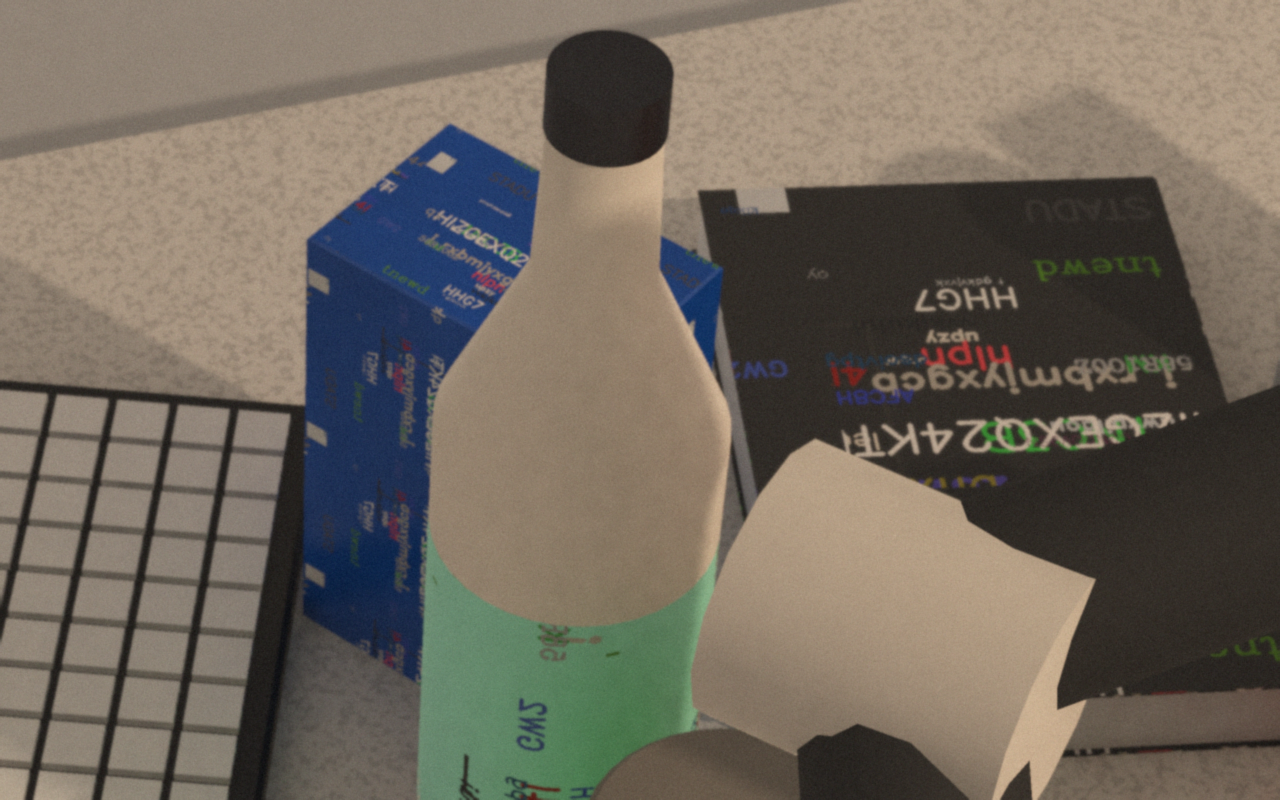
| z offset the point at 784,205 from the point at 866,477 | 0.57 m |
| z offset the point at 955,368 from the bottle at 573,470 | 0.29 m |
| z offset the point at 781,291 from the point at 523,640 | 0.27 m |
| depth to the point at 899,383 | 1.25 m |
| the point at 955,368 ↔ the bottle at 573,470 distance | 0.31 m |
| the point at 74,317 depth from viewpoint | 1.29 m |
